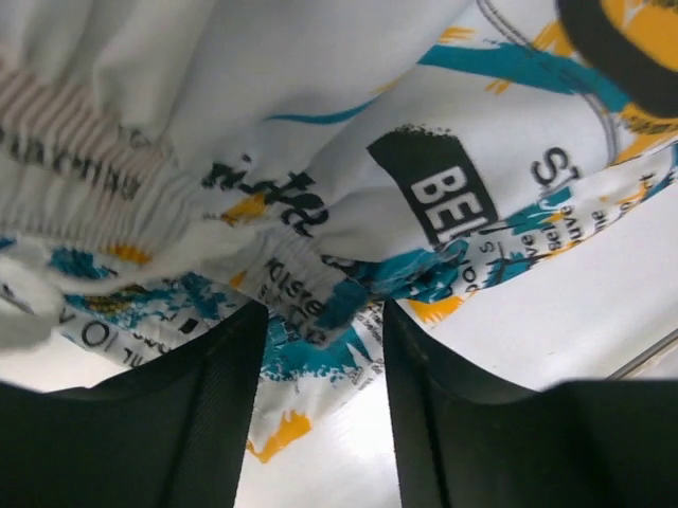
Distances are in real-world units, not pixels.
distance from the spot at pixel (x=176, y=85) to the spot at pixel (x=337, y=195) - 4.9 cm.
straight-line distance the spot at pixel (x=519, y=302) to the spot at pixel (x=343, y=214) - 15.8 cm.
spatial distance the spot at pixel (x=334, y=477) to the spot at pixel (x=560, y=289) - 19.2 cm.
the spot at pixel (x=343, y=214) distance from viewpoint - 12.2 cm.
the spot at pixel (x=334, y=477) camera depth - 28.1 cm.
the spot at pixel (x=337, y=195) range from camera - 11.9 cm.
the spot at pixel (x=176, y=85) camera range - 9.3 cm.
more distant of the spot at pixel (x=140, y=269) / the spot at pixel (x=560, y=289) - The spot at pixel (x=560, y=289).
